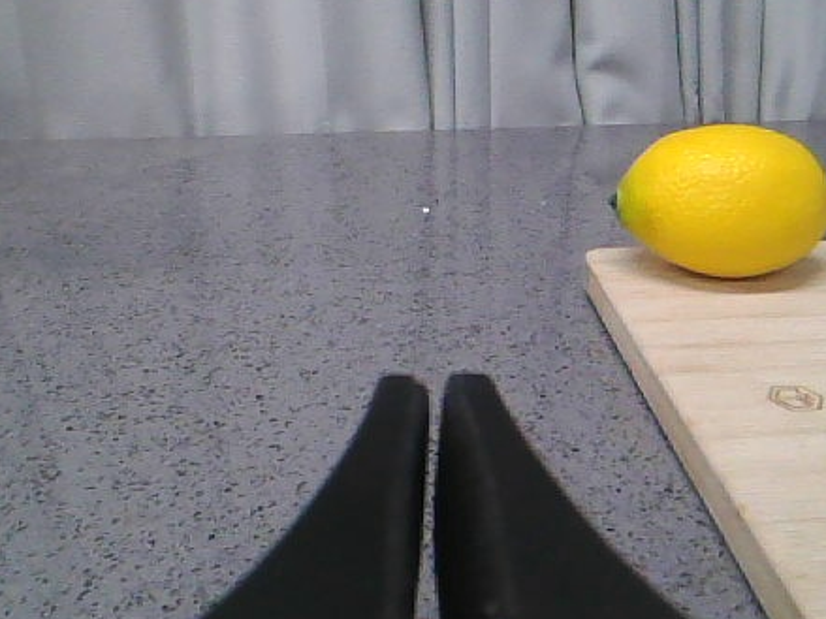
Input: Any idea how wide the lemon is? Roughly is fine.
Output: 3 inches.
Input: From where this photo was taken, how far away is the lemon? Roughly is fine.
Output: 14 inches.
